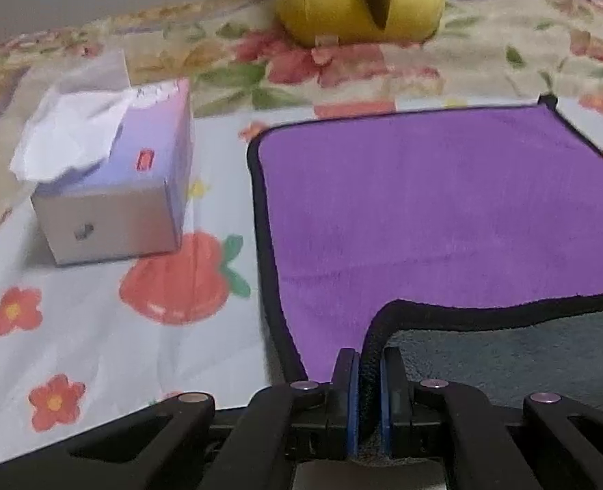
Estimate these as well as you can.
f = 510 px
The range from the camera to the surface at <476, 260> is 29.4 centimeters.
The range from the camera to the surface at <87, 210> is 29.1 centimeters.
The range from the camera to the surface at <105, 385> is 24.2 centimeters.
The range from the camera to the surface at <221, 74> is 58.2 centimeters.
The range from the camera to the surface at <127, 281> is 30.1 centimeters.
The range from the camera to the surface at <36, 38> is 76.1 centimeters.
